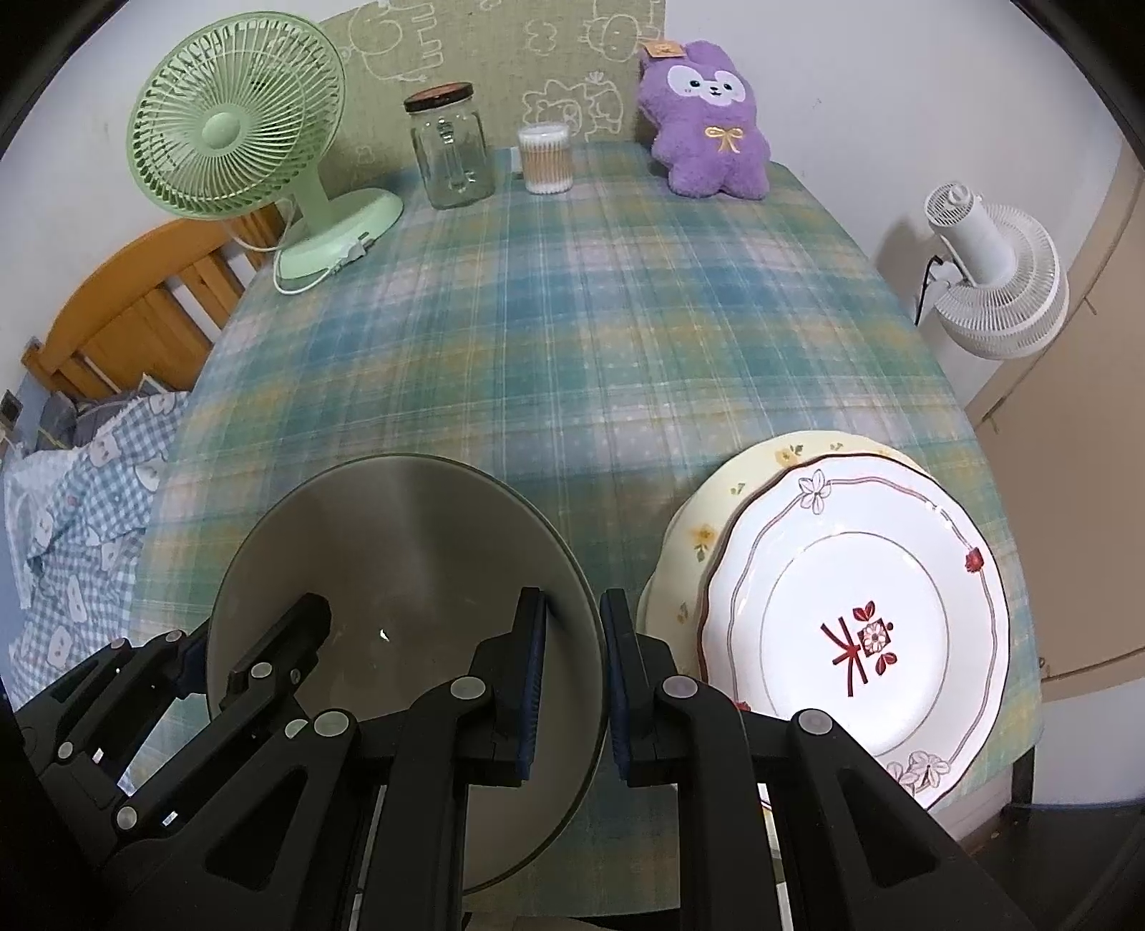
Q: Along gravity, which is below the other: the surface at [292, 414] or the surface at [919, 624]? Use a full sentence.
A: The one that's lower is the surface at [292, 414].
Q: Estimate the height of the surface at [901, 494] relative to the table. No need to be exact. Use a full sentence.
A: Relative to the table, the height of the surface at [901, 494] is 5 cm.
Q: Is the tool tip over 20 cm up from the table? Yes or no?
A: no
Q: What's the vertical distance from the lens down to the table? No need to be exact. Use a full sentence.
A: The lens's height over the table is 22 cm.
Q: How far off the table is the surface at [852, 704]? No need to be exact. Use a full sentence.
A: The surface at [852, 704] is 3 cm above the table.
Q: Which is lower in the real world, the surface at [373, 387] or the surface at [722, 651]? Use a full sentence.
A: The one that's lower is the surface at [373, 387].
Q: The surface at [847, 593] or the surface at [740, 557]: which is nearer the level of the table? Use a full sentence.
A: Of the surface at [847, 593] and the surface at [740, 557], the surface at [847, 593] is lower.
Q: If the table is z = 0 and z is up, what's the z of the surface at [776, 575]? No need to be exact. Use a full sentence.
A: The surface at [776, 575] is 3 cm above the table.
